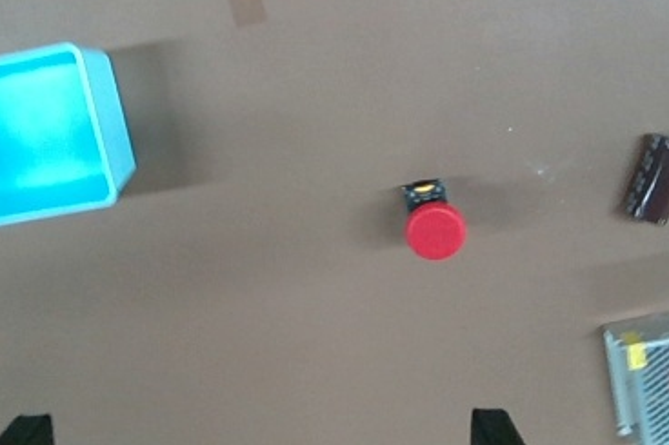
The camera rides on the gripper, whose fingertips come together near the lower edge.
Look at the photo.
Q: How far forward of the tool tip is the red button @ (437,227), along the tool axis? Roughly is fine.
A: Around 30 centimetres to go.
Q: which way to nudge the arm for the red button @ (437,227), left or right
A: Hmm, right.
